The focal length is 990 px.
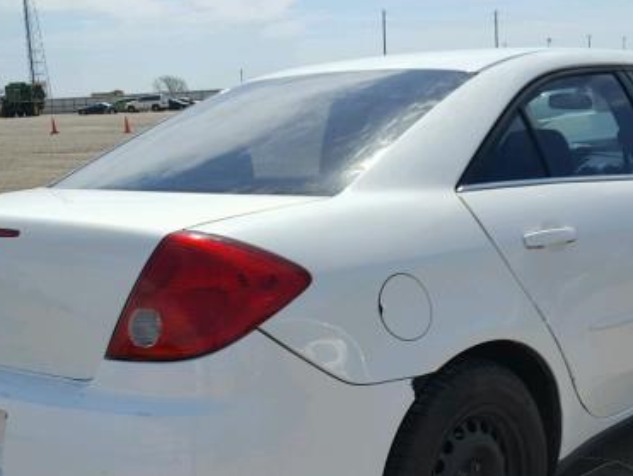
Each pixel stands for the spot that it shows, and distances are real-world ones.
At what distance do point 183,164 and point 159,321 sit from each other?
3.15 feet

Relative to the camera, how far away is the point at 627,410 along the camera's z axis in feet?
11.1

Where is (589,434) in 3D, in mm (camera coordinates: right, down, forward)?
(913, 655, 3221)

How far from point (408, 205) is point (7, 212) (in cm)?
108

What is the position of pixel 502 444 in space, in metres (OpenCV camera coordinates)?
(0.55, 0.61, 2.88)

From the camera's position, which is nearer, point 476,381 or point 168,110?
point 476,381

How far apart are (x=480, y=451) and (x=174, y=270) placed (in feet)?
3.53

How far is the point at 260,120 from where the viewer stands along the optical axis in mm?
3372

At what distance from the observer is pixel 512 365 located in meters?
2.97

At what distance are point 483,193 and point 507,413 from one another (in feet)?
2.14

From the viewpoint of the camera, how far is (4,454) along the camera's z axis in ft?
8.07

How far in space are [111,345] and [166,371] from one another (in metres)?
0.17

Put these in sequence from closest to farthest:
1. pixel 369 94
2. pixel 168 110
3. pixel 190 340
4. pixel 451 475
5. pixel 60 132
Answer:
pixel 190 340, pixel 451 475, pixel 369 94, pixel 60 132, pixel 168 110

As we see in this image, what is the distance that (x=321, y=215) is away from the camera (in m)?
2.54

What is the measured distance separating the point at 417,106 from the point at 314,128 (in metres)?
0.33

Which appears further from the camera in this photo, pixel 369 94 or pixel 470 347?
pixel 369 94

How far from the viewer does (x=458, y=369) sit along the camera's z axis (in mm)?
2673

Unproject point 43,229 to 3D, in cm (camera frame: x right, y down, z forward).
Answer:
(-69, -2, 257)

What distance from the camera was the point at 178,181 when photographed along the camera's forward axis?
3.03 meters

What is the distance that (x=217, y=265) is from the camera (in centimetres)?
232

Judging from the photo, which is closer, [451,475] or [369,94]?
[451,475]

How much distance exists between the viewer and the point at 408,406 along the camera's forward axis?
2.51 metres

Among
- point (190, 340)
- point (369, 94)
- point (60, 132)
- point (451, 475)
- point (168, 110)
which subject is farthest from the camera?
point (168, 110)
